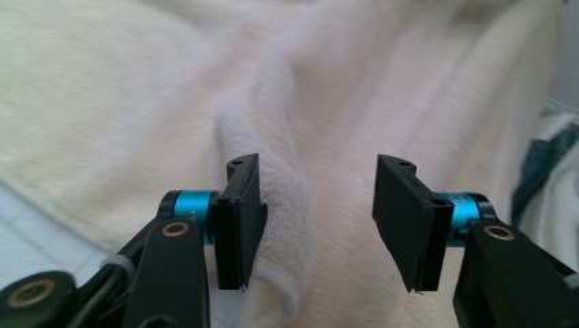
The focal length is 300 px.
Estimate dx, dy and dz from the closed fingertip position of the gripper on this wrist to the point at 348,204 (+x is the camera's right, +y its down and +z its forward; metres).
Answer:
(0.024, 0.015, 0.053)

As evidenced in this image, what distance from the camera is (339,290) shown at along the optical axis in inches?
5.60

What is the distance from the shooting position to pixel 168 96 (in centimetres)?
19.8

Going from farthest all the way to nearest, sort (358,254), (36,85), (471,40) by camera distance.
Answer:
(471,40) > (36,85) > (358,254)

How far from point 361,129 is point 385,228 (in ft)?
0.36

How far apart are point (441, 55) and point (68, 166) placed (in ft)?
0.90

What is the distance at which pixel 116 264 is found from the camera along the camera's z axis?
6.5 cm

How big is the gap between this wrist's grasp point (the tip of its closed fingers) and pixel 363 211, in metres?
0.06

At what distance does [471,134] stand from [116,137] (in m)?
0.23

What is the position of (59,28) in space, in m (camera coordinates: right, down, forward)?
(-0.179, -0.106, 0.228)

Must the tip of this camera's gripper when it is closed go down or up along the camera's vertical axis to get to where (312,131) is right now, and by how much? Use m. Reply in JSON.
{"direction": "up", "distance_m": 0.028}

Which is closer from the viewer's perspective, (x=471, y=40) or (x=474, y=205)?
(x=474, y=205)

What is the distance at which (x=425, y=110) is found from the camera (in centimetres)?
20.6

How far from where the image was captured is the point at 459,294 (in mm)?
71

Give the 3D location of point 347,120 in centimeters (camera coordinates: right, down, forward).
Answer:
(3.9, -2.9, 19.9)

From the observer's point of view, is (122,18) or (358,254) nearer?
(358,254)

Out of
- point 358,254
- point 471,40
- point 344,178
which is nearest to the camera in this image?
point 358,254

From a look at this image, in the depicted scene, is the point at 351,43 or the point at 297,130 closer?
the point at 297,130

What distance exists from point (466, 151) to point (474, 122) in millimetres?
24

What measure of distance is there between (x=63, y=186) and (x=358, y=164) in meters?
0.17

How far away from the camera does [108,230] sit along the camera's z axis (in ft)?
0.49

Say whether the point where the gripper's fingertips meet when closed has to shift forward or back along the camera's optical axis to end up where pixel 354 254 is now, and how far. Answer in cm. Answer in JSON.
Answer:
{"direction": "forward", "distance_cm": 3.8}

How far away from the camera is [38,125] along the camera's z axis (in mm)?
179

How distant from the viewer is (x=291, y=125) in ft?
0.62

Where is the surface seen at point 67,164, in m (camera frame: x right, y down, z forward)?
(-0.126, 0.000, 0.166)

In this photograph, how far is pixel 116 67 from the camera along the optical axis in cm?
20.9

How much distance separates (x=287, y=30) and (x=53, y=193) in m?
0.20
